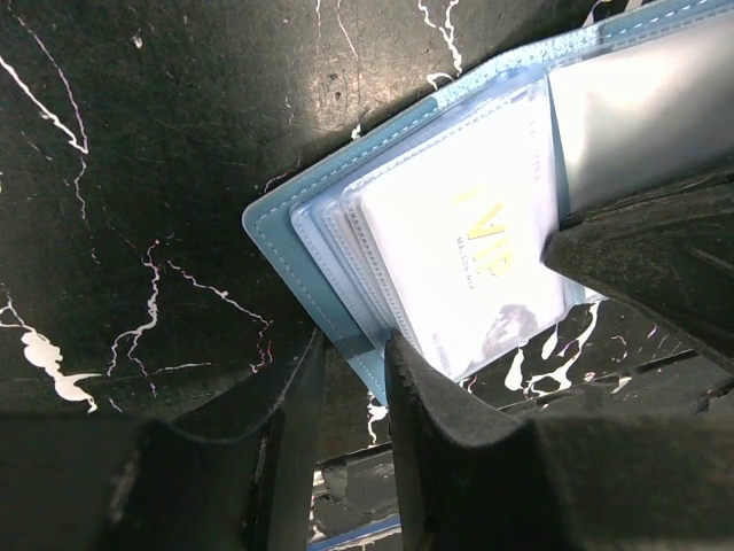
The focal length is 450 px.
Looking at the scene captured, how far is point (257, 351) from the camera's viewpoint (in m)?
0.146

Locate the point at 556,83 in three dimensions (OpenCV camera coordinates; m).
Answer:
(0.050, -0.050, 0.113)

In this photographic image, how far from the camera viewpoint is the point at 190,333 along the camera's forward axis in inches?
5.29

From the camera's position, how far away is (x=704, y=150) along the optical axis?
5.32 inches

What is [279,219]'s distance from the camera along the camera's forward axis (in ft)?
0.379

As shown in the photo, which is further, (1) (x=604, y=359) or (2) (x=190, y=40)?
(1) (x=604, y=359)

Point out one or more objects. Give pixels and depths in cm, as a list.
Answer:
- pale card [470,264]: 13.2 cm

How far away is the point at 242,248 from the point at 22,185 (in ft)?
0.168

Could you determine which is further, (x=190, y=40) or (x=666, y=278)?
(x=666, y=278)

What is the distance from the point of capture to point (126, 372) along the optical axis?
5.32 inches

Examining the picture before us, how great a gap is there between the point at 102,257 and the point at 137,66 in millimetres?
48

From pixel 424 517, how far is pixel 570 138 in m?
0.106

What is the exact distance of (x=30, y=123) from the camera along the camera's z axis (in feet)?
0.304

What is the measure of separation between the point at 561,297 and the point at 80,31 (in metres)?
0.155

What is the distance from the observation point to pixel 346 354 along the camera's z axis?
0.155 metres

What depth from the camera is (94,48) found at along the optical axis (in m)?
0.089

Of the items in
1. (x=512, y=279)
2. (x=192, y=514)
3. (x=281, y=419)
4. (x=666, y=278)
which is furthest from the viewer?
(x=512, y=279)

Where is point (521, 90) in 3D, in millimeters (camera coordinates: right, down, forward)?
(40, -46, 110)
